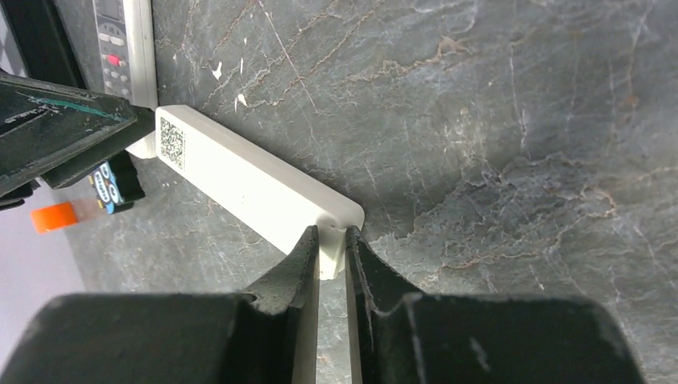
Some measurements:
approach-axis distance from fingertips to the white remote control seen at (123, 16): 141 mm
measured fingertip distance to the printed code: 122 mm
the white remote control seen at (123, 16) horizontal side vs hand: Left
